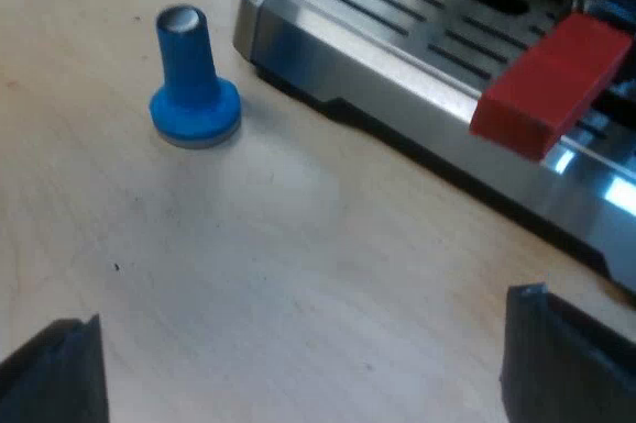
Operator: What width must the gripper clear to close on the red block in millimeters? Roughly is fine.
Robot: 23 mm
